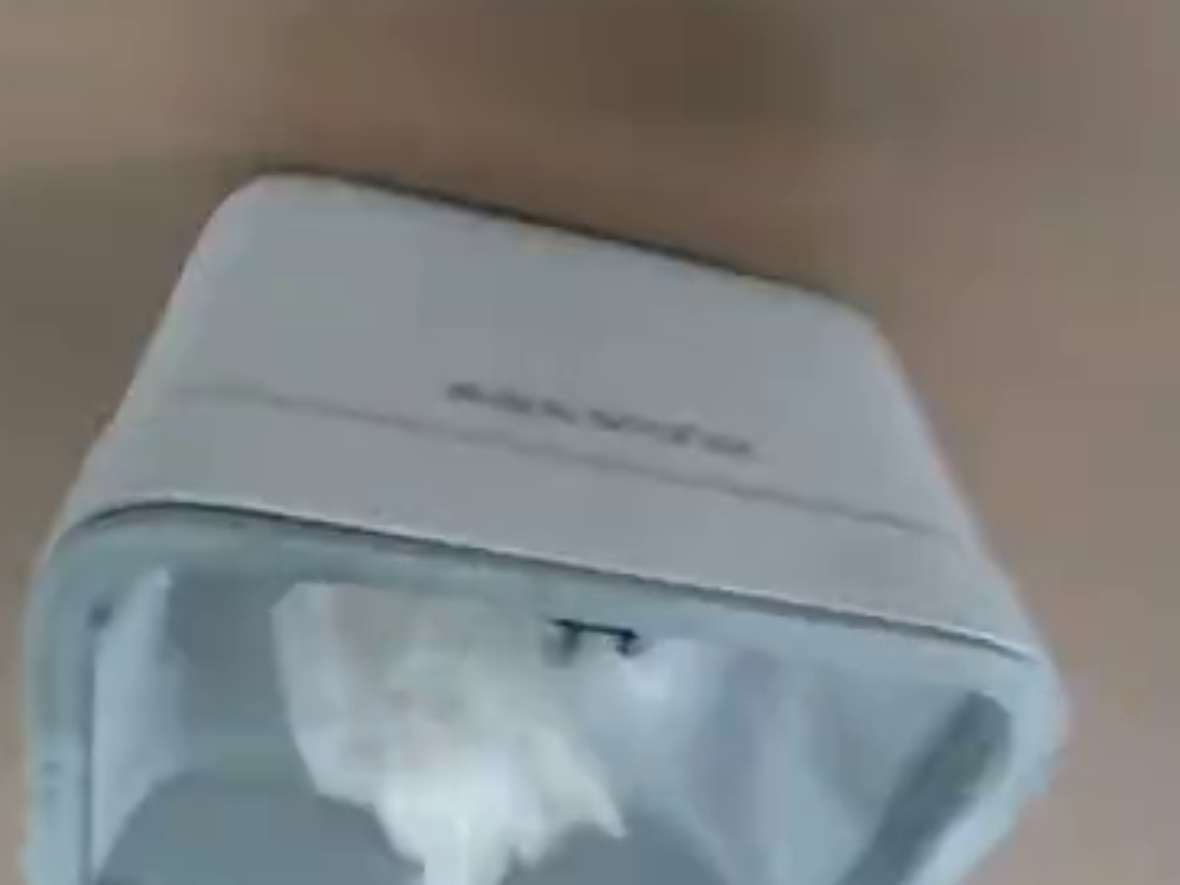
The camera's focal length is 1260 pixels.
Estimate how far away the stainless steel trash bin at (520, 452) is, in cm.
17.8
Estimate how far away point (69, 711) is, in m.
0.166
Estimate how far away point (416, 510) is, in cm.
16.4
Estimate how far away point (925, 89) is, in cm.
24.4
